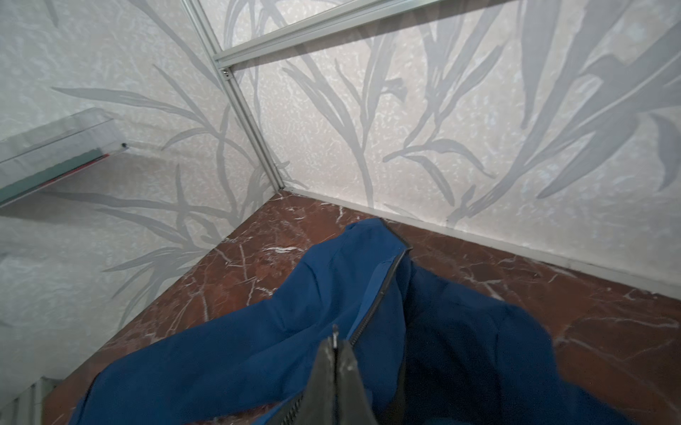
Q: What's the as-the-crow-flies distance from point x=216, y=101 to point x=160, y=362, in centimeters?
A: about 61.4cm
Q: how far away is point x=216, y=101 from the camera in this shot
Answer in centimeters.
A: about 69.0cm
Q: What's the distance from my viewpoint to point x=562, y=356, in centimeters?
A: about 30.7cm
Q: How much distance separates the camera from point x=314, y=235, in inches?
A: about 24.2in
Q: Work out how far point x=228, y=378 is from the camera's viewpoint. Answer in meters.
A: about 0.385m
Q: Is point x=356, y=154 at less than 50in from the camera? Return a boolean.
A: true
